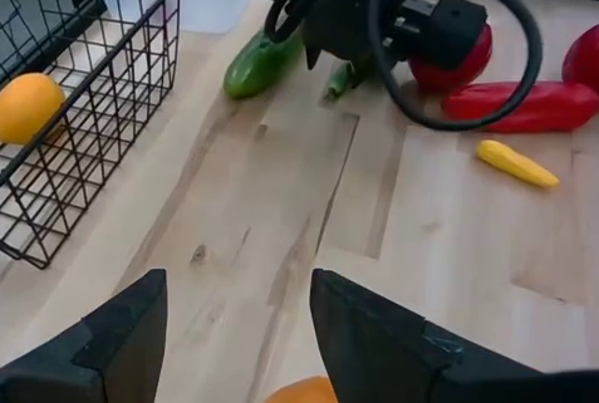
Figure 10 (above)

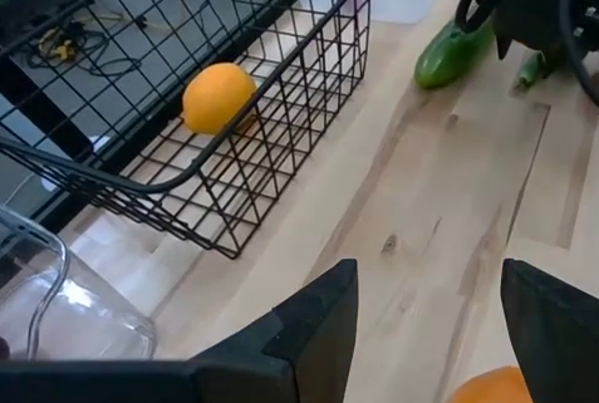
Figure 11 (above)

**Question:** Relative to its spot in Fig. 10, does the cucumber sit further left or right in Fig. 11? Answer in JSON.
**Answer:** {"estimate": "right"}

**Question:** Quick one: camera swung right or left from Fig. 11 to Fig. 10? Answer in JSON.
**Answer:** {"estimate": "right"}

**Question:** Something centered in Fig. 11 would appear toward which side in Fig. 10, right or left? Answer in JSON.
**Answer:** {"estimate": "left"}

